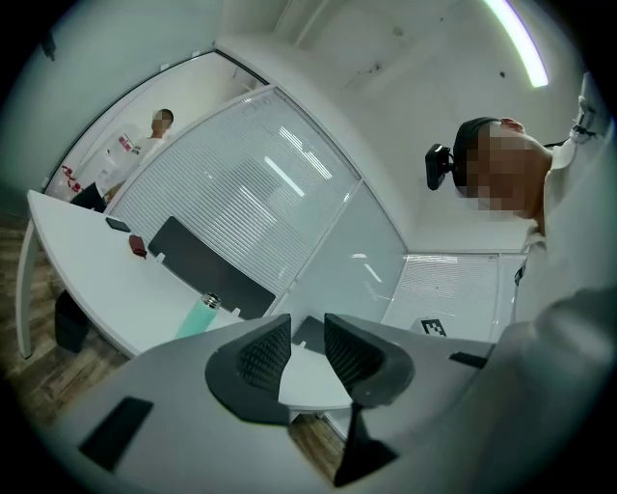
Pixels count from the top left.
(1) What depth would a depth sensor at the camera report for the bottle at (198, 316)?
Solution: 0.308 m
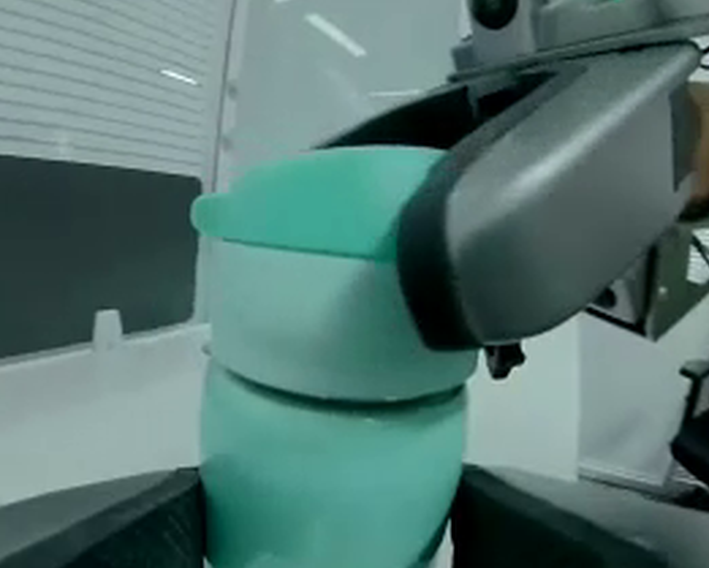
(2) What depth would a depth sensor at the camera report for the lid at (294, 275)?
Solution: 0.064 m
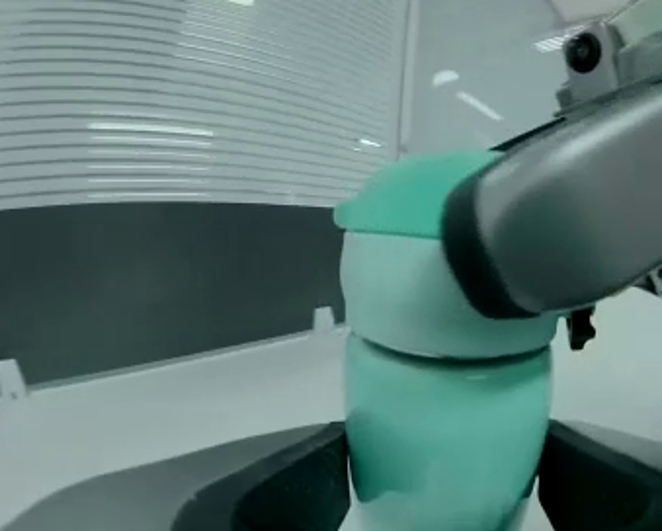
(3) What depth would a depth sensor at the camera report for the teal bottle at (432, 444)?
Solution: 0.057 m
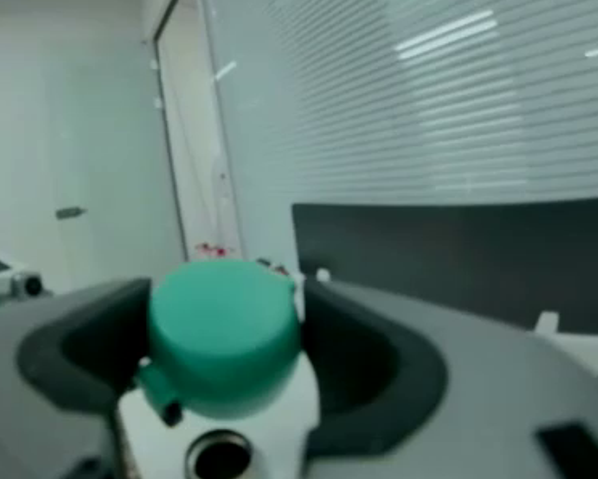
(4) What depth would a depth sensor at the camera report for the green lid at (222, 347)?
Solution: 0.077 m
